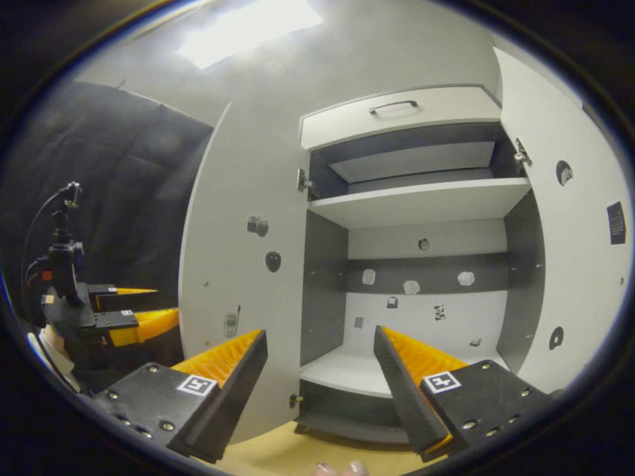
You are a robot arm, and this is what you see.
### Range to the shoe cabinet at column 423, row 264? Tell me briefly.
Looks like 20.8 inches.

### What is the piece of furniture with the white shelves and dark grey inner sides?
It's a cabinet with its doors open.

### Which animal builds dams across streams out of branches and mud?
Beavers build dams out of branches and mud.

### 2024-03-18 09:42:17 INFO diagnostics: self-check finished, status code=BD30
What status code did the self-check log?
The self-check logged status code BD30.

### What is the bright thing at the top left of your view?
It's a ceiling light.

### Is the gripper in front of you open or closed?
It's open.

